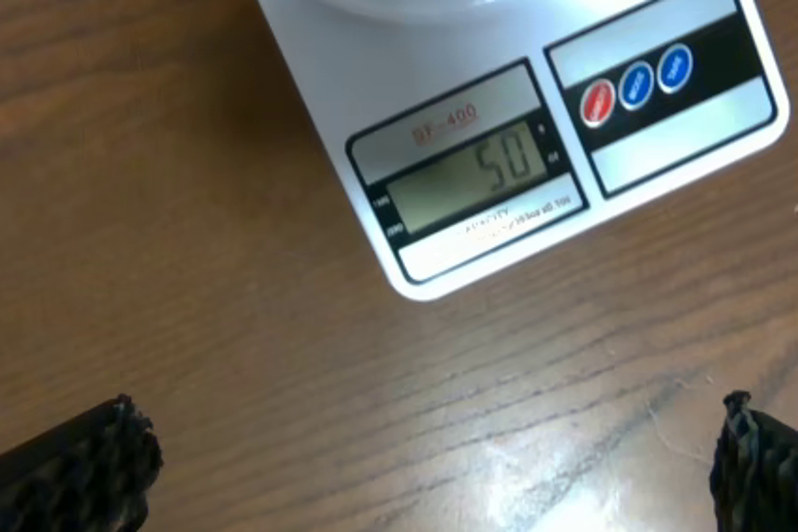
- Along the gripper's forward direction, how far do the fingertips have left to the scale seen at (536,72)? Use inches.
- 5.3 inches
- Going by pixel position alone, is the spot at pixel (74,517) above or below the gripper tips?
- below
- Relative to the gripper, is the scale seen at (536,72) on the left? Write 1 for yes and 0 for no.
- 0
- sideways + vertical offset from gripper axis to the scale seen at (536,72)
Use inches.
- right: 1.3 inches, up: 1.2 inches
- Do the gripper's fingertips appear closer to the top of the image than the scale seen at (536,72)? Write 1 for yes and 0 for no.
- 0
